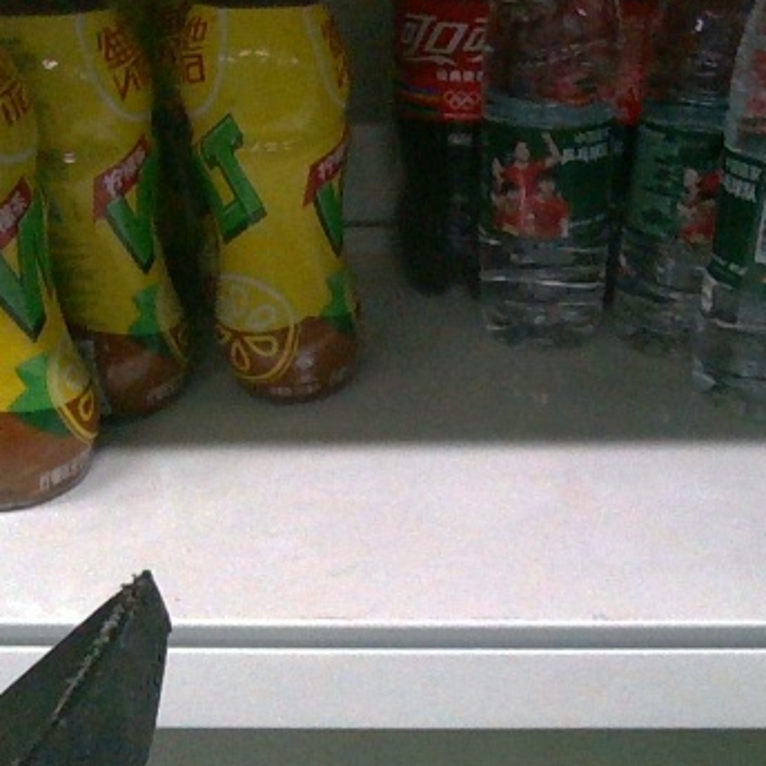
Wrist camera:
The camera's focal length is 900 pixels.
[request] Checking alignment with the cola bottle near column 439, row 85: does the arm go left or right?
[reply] The answer is left.
